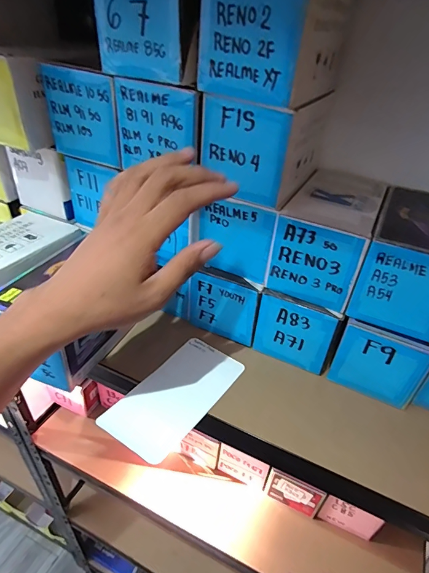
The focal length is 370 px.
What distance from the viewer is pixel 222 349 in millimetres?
482

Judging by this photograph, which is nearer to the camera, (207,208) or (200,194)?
(200,194)

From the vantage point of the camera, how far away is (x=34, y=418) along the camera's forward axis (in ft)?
2.512

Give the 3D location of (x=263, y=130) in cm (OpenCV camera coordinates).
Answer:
(4.8, -14.7, 35.6)

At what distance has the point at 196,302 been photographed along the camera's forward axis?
492mm

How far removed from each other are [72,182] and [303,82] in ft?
1.045

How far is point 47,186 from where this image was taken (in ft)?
1.709

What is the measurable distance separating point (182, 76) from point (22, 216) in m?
0.316

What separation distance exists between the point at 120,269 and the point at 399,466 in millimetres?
349

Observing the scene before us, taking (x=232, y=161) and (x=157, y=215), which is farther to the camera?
(x=232, y=161)

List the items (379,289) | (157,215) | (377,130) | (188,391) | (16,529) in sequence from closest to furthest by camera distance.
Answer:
(157,215) → (379,289) → (188,391) → (377,130) → (16,529)

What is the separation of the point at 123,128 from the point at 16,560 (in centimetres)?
152.7

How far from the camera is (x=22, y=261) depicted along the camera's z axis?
445mm

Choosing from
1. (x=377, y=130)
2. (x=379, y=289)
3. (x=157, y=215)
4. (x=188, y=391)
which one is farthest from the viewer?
(x=377, y=130)

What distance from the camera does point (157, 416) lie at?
0.386 meters

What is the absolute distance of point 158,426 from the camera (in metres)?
0.376

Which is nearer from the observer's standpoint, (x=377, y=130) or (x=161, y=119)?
(x=161, y=119)

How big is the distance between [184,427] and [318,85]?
1.222ft

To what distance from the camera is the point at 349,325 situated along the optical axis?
402 mm

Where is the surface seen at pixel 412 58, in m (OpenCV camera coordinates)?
(0.250, -0.285, 0.470)

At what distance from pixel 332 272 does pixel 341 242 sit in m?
0.036

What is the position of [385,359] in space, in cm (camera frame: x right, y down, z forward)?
(19.0, 8.2, 39.7)

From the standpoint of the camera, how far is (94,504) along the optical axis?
953 mm
